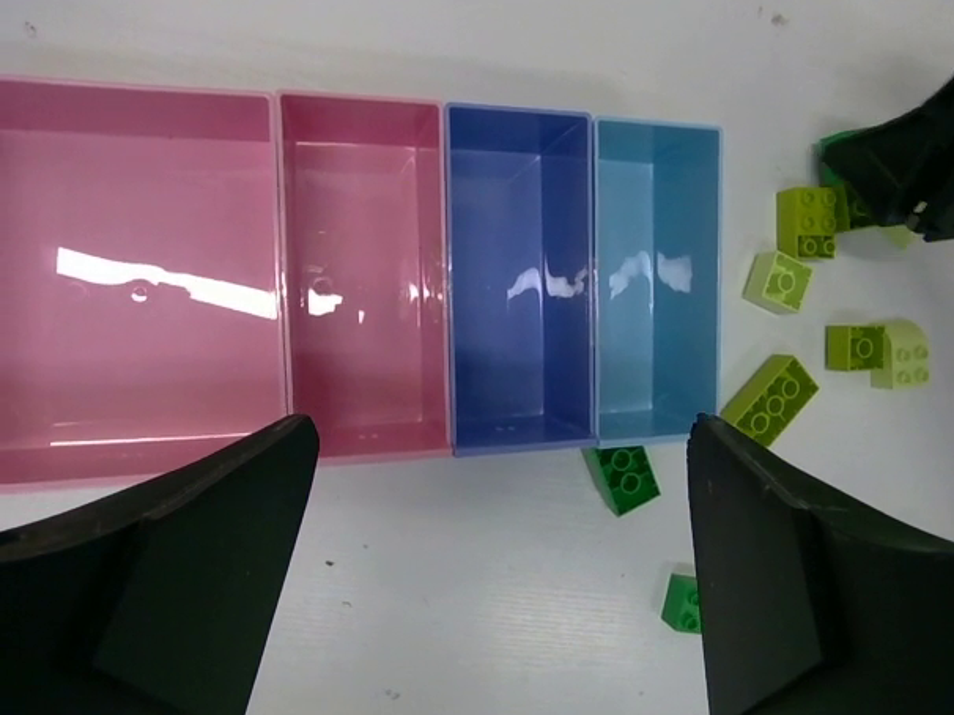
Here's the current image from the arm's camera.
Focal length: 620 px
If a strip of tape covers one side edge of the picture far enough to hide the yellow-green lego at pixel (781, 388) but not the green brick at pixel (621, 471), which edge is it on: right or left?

right

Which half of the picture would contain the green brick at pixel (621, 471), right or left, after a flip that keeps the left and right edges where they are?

right

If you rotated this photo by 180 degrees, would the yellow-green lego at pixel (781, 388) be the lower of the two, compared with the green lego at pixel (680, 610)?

yes

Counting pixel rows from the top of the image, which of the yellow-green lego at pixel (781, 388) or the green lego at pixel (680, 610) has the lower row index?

the yellow-green lego

